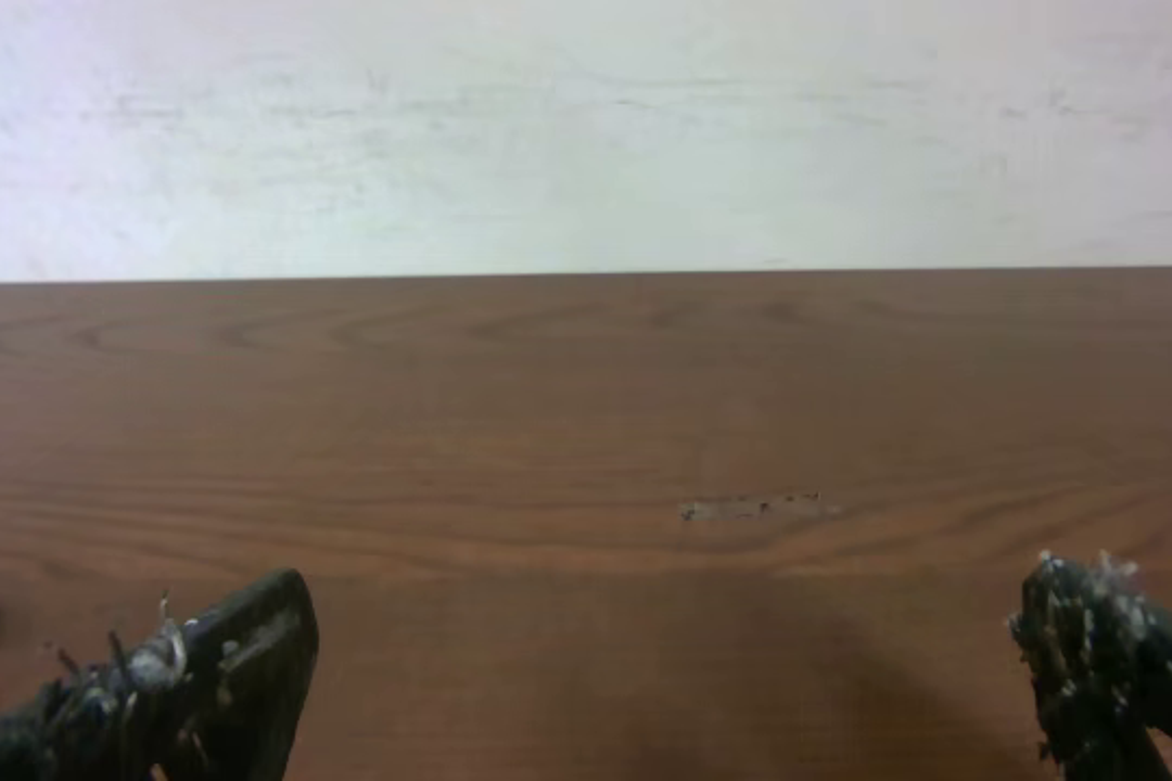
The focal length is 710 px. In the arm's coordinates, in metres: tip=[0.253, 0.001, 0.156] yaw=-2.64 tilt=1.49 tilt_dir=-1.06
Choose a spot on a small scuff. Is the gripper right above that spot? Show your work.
Small scuff: pixel (758, 510)
Spot straight below the gripper: below the picture
Offset right in the picture ~ 0.044 m
Offset up in the picture ~ 0.212 m
Picture right, in the arm's axes = (cos(yaw), sin(yaw)) = (cos(-2.64), sin(-2.64)) = (-0.877, -0.481)
Picture up, in the arm's axes = (-sin(yaw), cos(yaw)) = (0.481, -0.877)
Move = offset right * picture right + offset up * picture up = 0.044 * (-0.877, -0.481) + 0.212 * (0.481, -0.877) = (0.063, -0.207) m
Target = tip + move = (0.253, 0.001) + (0.063, -0.207) = (0.316, -0.206) m
Distance to move = sqrt(0.063**2 + (-0.207)**2) = 0.216 m
Lined up (within 0.02 m)? 0.216 >= 0.02, so no
